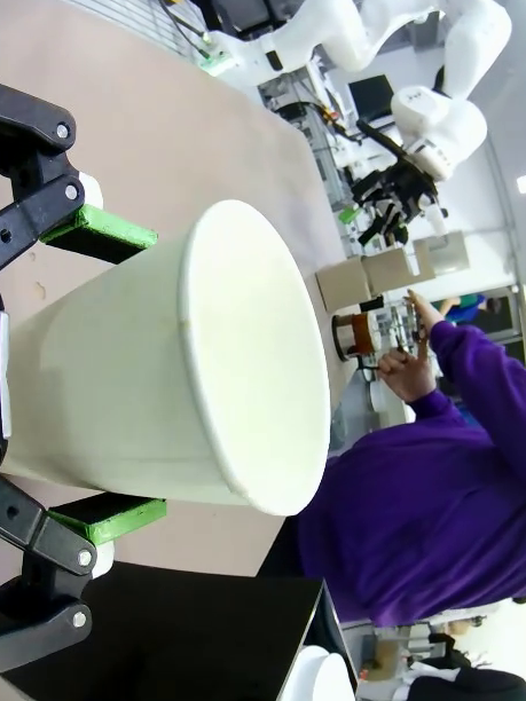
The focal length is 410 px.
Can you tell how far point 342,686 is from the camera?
158 millimeters
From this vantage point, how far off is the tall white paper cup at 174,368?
75 millimeters
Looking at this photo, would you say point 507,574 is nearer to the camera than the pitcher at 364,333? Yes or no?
yes
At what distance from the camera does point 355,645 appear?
3341 millimeters
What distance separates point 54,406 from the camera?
94 millimeters
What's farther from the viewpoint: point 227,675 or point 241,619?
point 241,619
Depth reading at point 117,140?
322 millimeters
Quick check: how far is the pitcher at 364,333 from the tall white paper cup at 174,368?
763 millimeters
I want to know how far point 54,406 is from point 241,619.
132 millimeters
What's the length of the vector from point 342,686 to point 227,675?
72 millimeters
